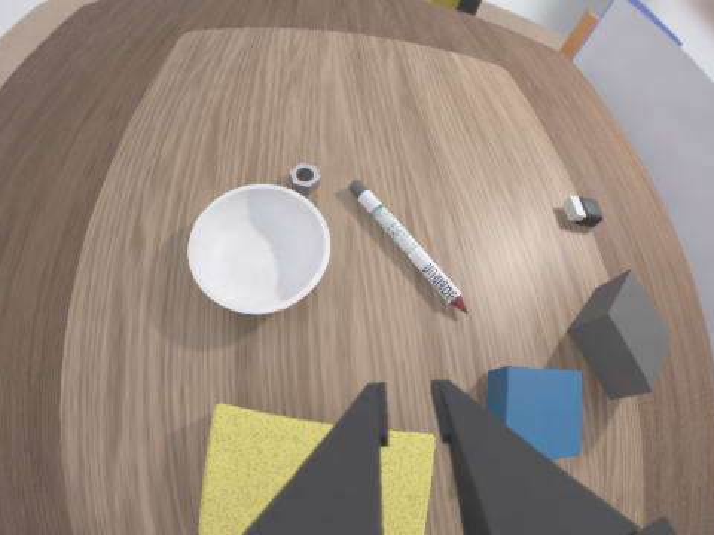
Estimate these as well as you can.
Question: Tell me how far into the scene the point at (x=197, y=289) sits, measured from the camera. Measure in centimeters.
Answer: approximately 18.3 centimeters

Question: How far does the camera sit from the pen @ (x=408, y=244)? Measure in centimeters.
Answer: approximately 21.1 centimeters

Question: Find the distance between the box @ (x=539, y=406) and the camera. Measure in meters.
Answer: approximately 0.166 meters

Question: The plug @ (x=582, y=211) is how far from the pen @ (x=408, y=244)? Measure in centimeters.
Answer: approximately 19.0 centimeters

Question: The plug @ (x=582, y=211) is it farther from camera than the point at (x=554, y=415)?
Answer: yes

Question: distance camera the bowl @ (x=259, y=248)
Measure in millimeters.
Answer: approximately 197 millimeters

